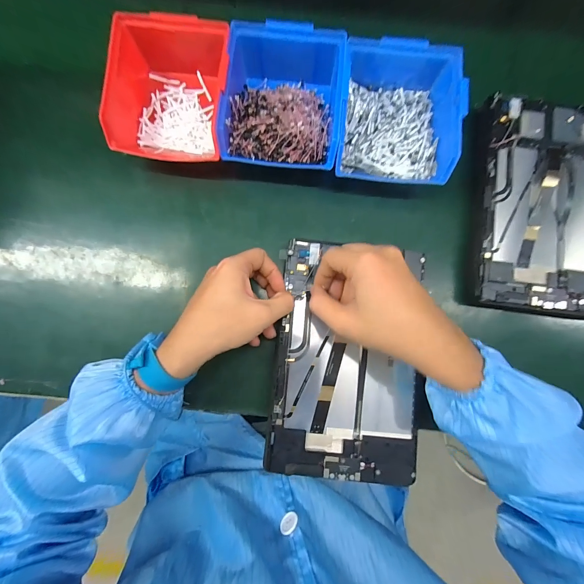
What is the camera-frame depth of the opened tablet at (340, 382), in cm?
30.5
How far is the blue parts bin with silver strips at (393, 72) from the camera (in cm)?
32.6
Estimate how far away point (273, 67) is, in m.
0.29
